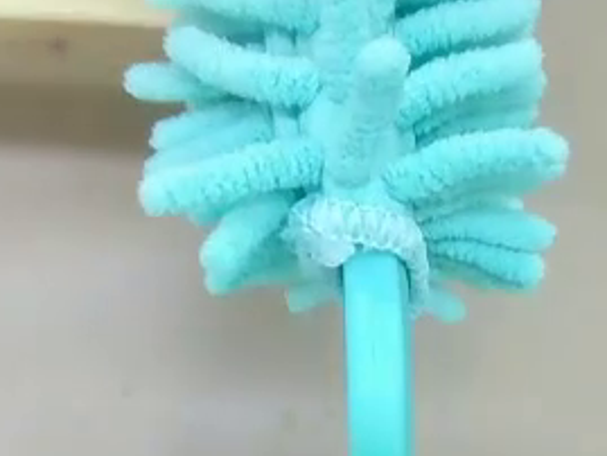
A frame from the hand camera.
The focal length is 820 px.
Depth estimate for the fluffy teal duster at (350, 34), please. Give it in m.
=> 0.125 m
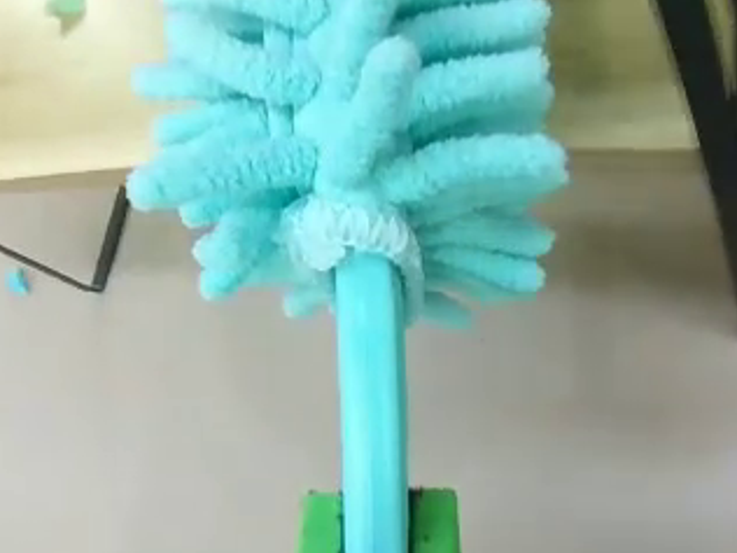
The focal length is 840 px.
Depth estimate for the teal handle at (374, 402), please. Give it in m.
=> 0.119 m
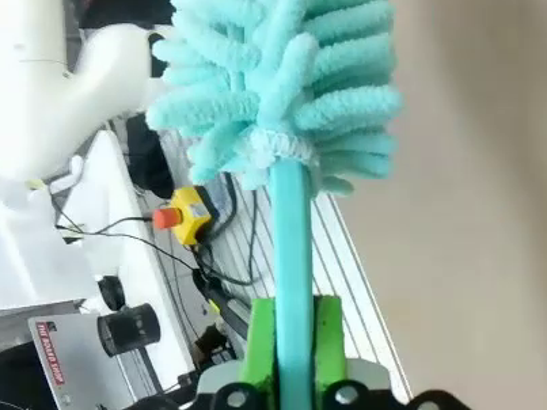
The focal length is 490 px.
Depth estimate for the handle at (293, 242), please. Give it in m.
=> 0.120 m
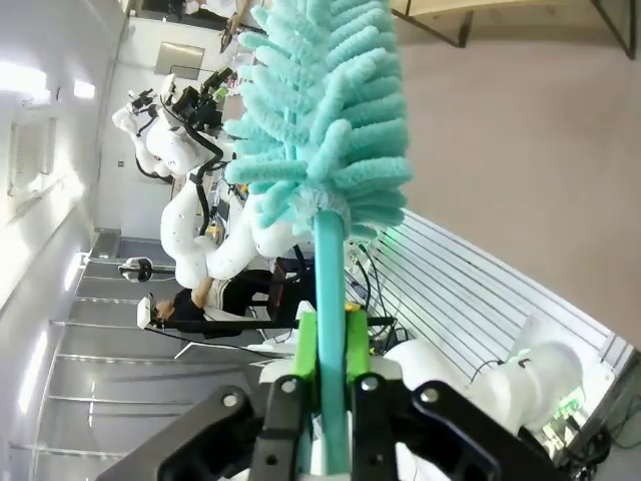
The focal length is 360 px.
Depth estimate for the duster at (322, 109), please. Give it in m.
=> 0.117 m
